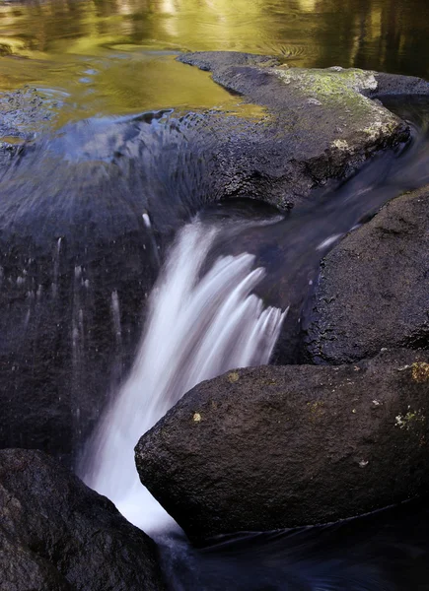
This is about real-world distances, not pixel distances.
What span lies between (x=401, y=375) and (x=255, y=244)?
4.95 ft

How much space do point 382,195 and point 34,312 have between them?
251 cm

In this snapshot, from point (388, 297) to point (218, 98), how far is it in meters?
3.48

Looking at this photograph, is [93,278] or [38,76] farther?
[38,76]

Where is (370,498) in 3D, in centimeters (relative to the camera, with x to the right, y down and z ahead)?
(74, 96, 313)

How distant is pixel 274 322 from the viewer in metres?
3.71

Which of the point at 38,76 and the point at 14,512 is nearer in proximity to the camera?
the point at 14,512

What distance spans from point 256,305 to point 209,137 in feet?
6.51

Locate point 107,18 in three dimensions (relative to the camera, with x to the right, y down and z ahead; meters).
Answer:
(-1.84, -4.76, 11.36)

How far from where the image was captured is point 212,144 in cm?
516

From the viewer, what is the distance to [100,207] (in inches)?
175

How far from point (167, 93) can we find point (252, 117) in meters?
1.54

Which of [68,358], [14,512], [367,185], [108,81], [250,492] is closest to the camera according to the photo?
[14,512]

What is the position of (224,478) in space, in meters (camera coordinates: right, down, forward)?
(0.04, 0.83, 3.00)

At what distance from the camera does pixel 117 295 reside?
13.5 ft

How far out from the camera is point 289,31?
32.7 ft

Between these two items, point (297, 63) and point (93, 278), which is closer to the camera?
point (93, 278)

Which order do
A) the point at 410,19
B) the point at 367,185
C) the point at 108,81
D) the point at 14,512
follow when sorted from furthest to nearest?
the point at 410,19
the point at 108,81
the point at 367,185
the point at 14,512

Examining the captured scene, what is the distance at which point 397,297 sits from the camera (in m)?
3.45

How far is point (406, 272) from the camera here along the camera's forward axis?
3.54 meters

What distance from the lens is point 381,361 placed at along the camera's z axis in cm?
312

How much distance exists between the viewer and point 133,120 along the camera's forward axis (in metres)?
5.96

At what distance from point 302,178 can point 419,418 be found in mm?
2261
